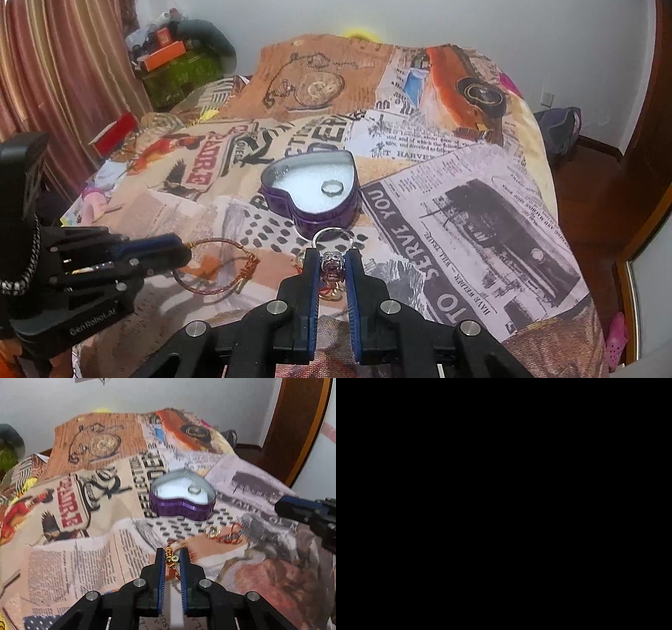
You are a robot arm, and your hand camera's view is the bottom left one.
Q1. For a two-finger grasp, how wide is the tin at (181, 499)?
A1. 3.9 in

